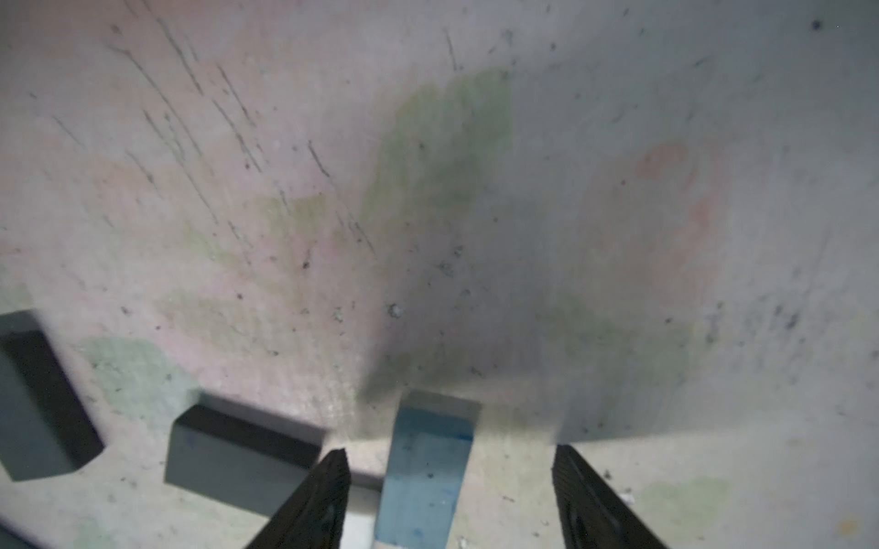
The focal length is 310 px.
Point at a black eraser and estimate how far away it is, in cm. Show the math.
Location: (233, 460)
Endpoints: (224, 502), (252, 423)
Apparent size = √((252 - 224)² + (502 - 423)²) = 84 px
Actual size ≈ 2.7 cm
Depth = focal length · actual size / apparent size = 310 · 2.7 / 84 = 10.0 cm
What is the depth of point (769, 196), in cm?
8.2
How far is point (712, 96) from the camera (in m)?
0.077
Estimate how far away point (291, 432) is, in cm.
10.5
